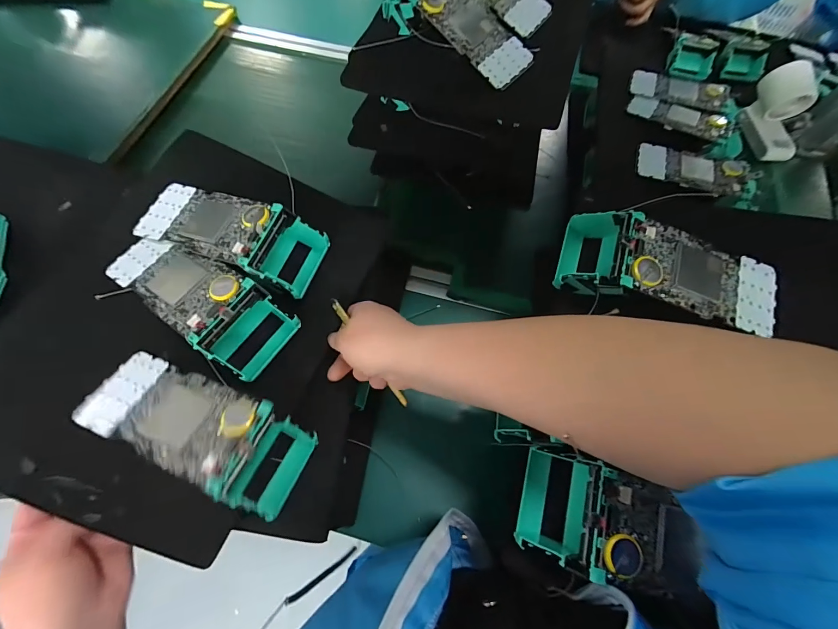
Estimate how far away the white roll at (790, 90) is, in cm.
55.5
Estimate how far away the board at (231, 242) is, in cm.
35.1
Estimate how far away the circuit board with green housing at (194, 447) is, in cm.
29.8
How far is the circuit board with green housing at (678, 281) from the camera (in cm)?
29.9
